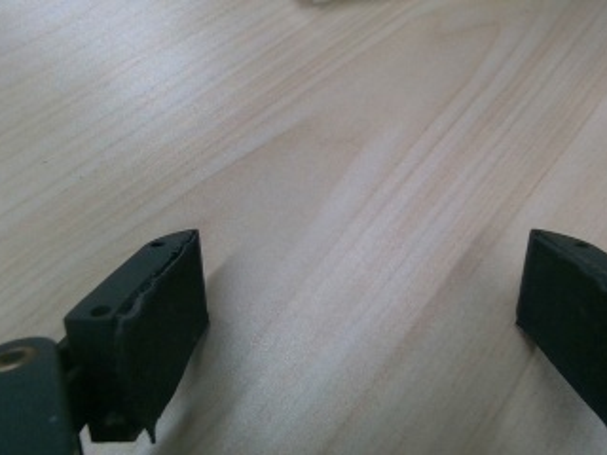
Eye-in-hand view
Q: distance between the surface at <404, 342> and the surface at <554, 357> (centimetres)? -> 3.3
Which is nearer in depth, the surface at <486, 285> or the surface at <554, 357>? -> surface at <554, 357>
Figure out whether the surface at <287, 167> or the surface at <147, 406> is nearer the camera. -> surface at <147, 406>
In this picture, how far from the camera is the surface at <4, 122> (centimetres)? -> 14.1
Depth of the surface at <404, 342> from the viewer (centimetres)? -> 10.1
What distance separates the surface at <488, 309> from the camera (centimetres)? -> 10.3
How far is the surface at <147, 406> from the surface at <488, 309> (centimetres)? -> 8.2
